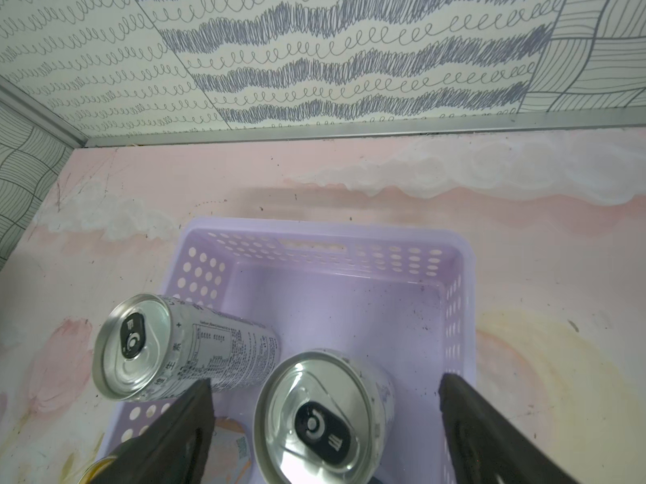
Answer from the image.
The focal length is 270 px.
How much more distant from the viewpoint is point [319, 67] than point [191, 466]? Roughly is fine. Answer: Point [319, 67] is 9 in farther back.
